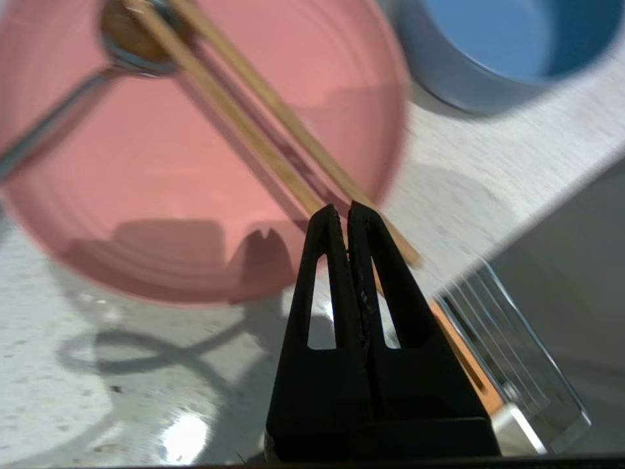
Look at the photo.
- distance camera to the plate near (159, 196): 22.3 cm
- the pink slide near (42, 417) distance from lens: not in frame
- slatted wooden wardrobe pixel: slatted wooden wardrobe not visible
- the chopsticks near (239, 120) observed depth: 21.6 cm
